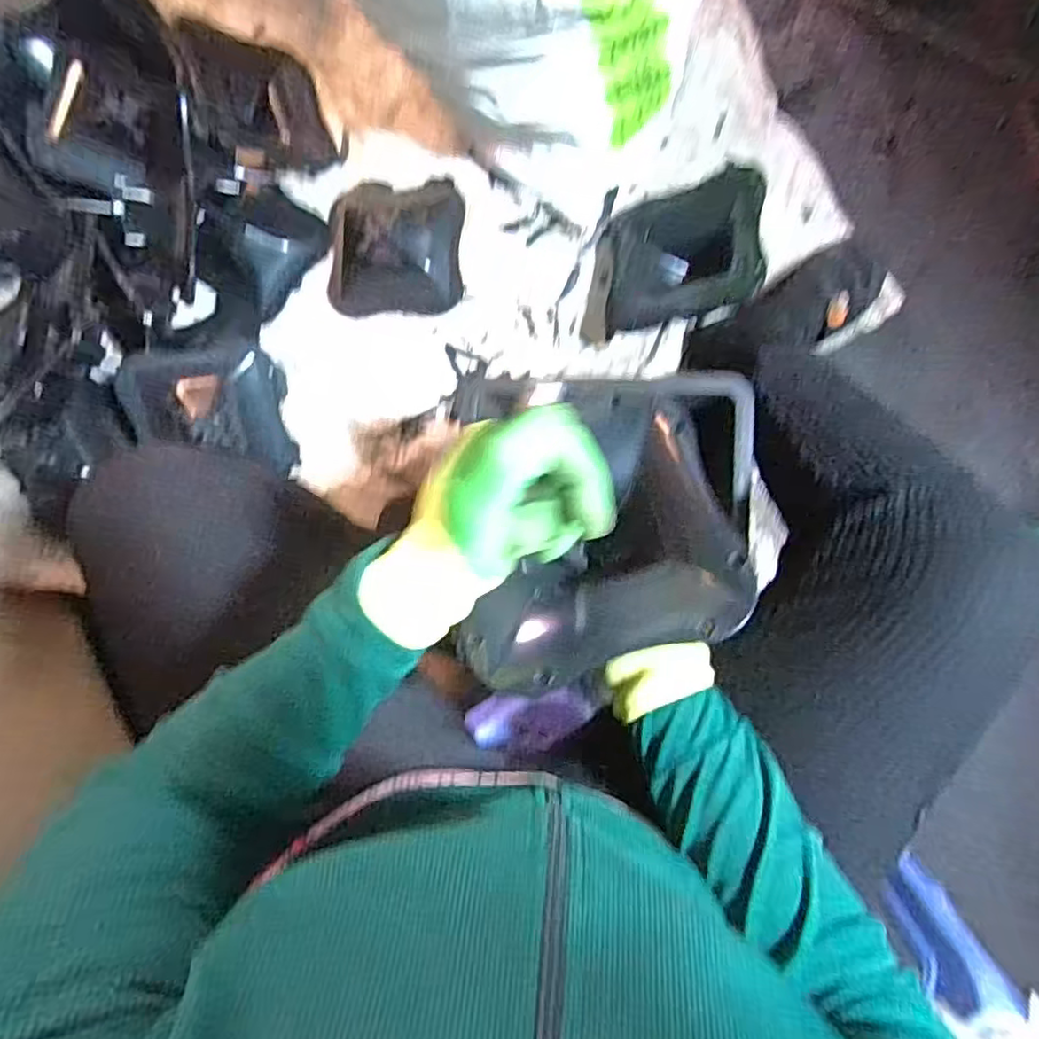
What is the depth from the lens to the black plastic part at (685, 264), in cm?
76.7
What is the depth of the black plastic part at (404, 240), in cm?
83.9
